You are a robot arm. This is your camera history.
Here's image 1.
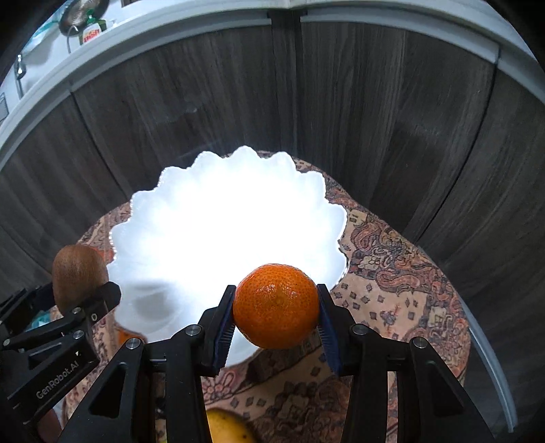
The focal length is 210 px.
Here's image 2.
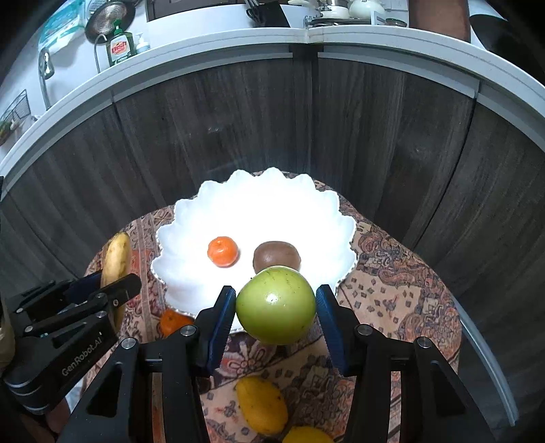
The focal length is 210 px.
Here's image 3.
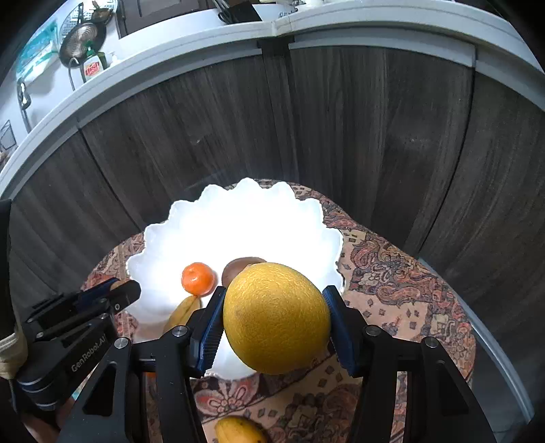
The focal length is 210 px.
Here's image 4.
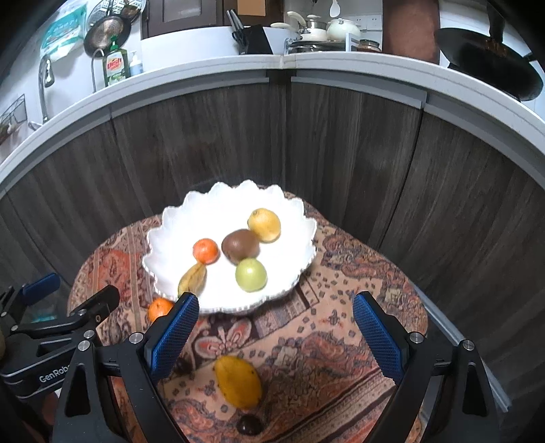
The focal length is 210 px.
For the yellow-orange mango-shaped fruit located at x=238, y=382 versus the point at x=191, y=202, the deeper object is the point at x=191, y=202.
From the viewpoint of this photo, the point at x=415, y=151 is 263 millimetres away.
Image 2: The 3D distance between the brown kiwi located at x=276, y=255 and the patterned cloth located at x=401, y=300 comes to 192 millimetres.
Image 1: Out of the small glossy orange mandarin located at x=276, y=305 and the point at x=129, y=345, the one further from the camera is the small glossy orange mandarin located at x=276, y=305.
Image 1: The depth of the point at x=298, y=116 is 449 millimetres.
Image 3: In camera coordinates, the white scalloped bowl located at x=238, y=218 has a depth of 328 millimetres.
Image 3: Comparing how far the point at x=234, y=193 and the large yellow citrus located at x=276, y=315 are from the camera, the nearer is the large yellow citrus located at x=276, y=315.
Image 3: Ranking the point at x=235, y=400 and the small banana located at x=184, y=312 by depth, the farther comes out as the small banana located at x=184, y=312.
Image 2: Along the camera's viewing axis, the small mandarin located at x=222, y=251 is 293 millimetres out.
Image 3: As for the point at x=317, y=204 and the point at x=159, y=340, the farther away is the point at x=317, y=204.
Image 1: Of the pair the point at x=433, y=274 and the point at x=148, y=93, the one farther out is the point at x=148, y=93.
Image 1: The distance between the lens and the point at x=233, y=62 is 299 millimetres.
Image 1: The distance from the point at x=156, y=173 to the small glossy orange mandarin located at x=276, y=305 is 433 millimetres.
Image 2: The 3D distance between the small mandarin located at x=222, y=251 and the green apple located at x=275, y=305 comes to 205 millimetres.
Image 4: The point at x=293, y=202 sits 382 millimetres from the camera.
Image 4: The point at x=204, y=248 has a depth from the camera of 335 millimetres.
